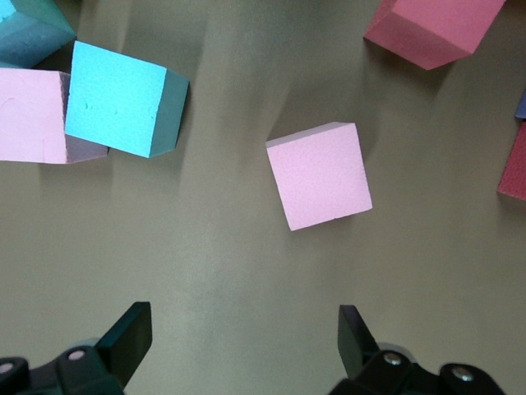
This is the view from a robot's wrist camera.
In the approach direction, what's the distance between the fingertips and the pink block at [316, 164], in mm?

54 mm

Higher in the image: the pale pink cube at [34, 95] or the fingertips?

the pale pink cube at [34, 95]

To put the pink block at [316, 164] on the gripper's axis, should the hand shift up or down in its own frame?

up

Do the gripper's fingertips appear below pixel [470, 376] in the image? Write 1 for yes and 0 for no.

0

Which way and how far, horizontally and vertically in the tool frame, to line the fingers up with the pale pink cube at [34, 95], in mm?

left by 141 mm; up by 127 mm

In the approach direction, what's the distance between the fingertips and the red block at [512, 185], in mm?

102 mm

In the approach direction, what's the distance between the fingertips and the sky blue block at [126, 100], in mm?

52 mm

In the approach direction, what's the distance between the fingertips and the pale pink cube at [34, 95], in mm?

53 mm

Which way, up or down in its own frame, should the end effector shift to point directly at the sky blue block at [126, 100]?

up

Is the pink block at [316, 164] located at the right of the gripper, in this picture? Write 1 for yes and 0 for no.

1

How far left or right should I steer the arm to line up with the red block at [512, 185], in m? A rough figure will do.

right by 0.21 m

